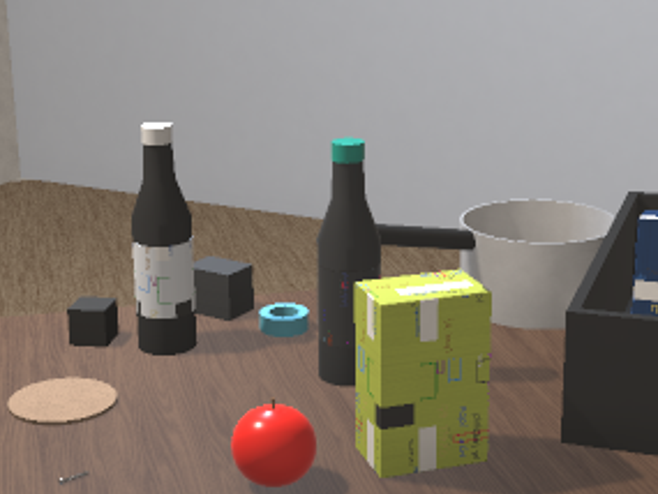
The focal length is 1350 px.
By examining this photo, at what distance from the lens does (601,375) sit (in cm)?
112.9

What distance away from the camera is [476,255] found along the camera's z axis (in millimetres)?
1433

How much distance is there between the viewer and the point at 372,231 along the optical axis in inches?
49.20

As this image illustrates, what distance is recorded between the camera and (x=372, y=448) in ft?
3.640

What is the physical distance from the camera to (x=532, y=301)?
1410 millimetres

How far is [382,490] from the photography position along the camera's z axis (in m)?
1.079

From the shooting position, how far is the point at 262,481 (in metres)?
1.066

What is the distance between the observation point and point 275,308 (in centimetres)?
143.6
